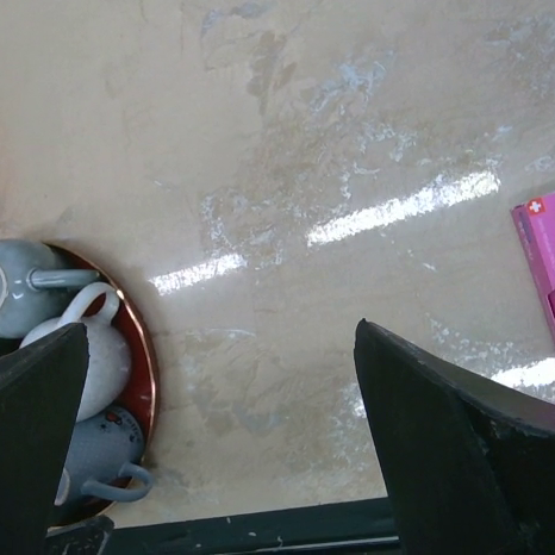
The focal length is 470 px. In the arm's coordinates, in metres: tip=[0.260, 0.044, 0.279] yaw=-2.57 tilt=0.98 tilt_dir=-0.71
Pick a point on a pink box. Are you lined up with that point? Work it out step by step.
Pink box: at (554, 222)
Spot straight below the gripper: (346, 311)
Error right in the picture ≈ 0.143 m
Error up in the picture ≈ 0.063 m
Picture right, in the arm's axes = (cos(yaw), sin(yaw)) = (cos(-2.57), sin(-2.57)) = (-0.841, -0.541)
Picture up, in the arm's axes = (-sin(yaw), cos(yaw)) = (0.541, -0.841)
Move = error right × picture right + error up × picture up = 0.143 × (-0.841, -0.541) + 0.063 × (0.541, -0.841) = (-0.086, -0.130) m
Goal = tip + move = (0.260, 0.044) + (-0.086, -0.130) = (0.174, -0.086) m
Distance to move = √((-0.086)² + (-0.130)²) = 0.156 m
Lined up (within 0.02 m)? 0.156 ≥ 0.02, so no
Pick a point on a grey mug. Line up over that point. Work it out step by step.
Grey mug: at (107, 444)
Spot straight below the gripper: (346, 311)
Error right in the picture ≈ -0.203 m
Error up in the picture ≈ -0.121 m
Picture right, in the arm's axes = (cos(yaw), sin(yaw)) = (cos(-2.57), sin(-2.57)) = (-0.841, -0.541)
Picture up, in the arm's axes = (-sin(yaw), cos(yaw)) = (0.541, -0.841)
Move = error right × picture right + error up × picture up = -0.203 × (-0.841, -0.541) + (-0.121) × (0.541, -0.841) = (0.105, 0.212) m
Goal = tip + move = (0.260, 0.044) + (0.105, 0.212) = (0.365, 0.256) m
Distance to move = √(0.105² + 0.212²) = 0.237 m
Lined up already (within 0.02 m)? 0.237 ≥ 0.02, so no
